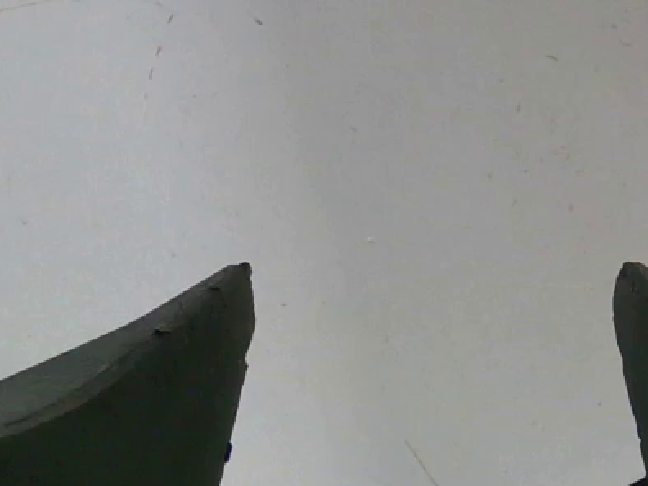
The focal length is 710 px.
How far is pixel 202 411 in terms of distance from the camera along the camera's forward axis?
0.124 metres

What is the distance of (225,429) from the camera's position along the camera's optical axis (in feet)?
0.451

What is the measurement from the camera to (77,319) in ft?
1.016

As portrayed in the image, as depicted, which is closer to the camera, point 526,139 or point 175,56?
point 175,56

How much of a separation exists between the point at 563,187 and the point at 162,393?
31.1 centimetres

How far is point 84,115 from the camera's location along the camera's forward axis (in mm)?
311

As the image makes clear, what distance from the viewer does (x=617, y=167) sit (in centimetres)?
38.2

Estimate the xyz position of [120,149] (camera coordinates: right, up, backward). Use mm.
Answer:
(-85, 40, -314)

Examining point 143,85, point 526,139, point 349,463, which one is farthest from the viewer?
point 526,139

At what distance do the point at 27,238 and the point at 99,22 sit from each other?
0.311 ft

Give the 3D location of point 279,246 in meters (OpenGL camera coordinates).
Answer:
(-0.019, -0.001, -0.332)

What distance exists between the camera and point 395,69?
1.140ft

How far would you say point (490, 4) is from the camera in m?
0.363

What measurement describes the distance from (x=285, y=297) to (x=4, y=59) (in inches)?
5.98

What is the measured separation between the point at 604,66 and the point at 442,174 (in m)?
0.124

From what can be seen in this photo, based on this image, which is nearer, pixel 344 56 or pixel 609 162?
pixel 344 56

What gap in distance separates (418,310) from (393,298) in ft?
0.047

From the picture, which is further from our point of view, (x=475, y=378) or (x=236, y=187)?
(x=475, y=378)

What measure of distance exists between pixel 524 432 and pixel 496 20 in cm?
21.9

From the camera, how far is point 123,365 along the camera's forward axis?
0.098 m

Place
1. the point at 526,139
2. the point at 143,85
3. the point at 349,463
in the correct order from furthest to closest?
the point at 526,139, the point at 349,463, the point at 143,85

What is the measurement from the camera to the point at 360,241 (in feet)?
1.121

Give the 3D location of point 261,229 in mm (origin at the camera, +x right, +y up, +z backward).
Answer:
(-27, 6, -330)
